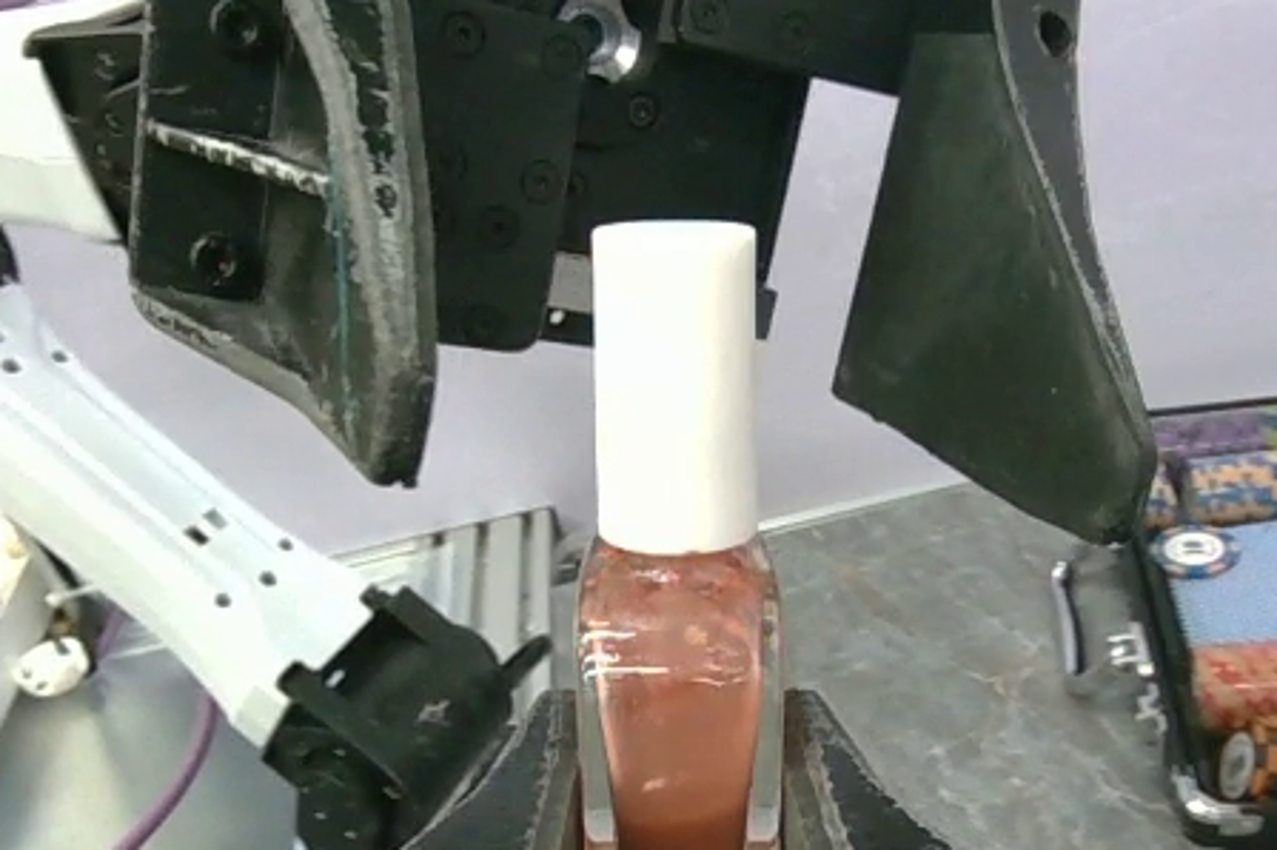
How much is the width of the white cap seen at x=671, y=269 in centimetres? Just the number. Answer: 1.5
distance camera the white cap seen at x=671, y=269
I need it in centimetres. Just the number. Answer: 11.1
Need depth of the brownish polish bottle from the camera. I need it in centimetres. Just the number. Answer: 11.7
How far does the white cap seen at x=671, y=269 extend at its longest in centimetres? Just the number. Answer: 3.1
